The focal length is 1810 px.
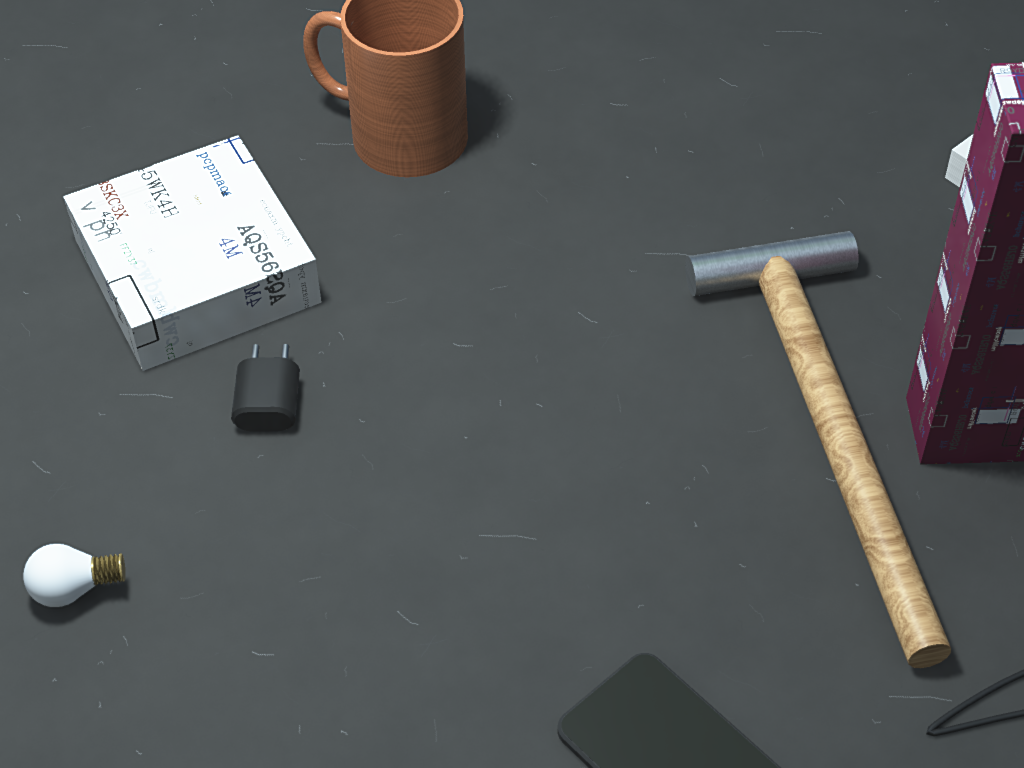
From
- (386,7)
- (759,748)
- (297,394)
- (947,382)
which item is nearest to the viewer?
(759,748)

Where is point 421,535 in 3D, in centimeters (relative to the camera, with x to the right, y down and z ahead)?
(-5.4, 9.0, 107.0)

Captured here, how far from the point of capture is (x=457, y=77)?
122.0cm

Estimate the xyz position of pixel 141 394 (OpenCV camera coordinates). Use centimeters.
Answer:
(-23.4, 0.7, 114.0)

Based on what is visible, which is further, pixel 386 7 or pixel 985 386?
pixel 386 7

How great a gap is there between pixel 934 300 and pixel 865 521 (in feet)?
0.443

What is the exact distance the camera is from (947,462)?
1098 millimetres

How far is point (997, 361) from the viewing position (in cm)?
102.5

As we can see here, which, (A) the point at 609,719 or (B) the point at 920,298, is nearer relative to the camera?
(A) the point at 609,719

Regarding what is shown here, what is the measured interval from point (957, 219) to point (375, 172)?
43.8 cm

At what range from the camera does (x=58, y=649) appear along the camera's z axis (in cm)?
102.3

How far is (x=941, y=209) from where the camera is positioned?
48.71 inches

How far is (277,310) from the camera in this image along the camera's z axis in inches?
46.14

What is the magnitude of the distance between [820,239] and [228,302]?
38.6cm

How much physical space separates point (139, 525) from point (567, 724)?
288 millimetres

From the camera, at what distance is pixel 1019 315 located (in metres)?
0.994

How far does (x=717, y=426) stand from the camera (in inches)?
44.09
